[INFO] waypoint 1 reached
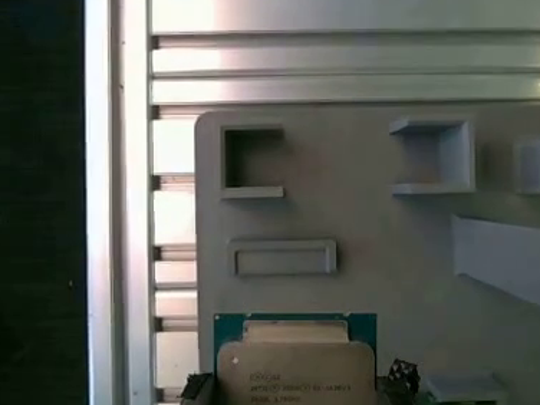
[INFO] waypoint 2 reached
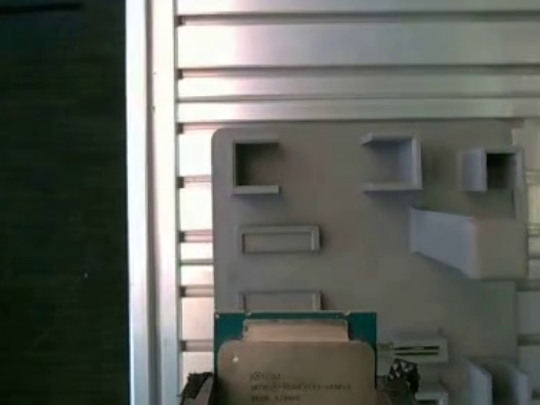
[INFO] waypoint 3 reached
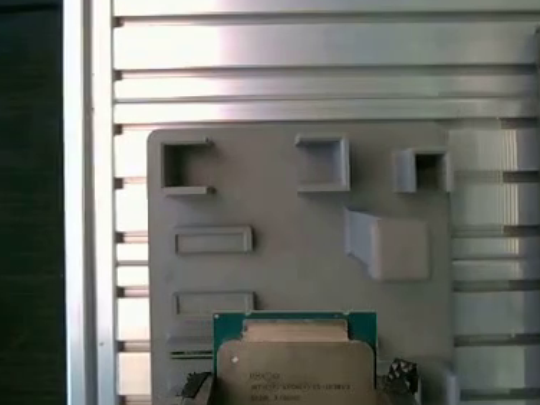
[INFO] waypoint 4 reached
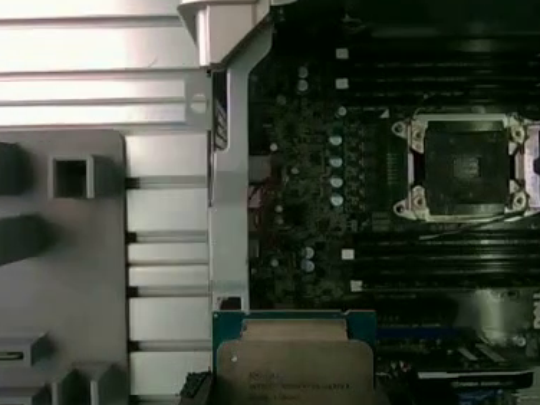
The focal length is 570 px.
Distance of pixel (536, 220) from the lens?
40.0 centimeters

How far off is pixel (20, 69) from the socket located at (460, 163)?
32.5 centimeters

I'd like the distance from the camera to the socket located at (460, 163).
39.7 centimeters

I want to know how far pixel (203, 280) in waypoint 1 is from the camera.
31.3 centimeters

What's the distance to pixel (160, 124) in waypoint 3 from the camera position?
41.7 centimeters

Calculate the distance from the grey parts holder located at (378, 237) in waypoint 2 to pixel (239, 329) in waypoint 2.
26.2 centimeters

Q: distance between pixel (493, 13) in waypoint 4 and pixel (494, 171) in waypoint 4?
11.6 centimeters

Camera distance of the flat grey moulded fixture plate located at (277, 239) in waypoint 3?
41.1 centimeters

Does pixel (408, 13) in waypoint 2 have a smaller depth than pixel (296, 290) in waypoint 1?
no

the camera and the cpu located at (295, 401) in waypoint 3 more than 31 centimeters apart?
no

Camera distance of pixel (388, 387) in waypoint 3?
14.9 centimeters

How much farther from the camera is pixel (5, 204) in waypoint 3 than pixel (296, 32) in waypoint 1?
92.4 centimeters

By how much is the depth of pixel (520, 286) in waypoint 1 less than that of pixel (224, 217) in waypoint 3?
17.4 centimeters

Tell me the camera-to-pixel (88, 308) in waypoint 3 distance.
42.1 centimeters

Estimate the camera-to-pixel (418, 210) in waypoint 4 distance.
39.9 centimeters

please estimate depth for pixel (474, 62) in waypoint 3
41.5 centimeters

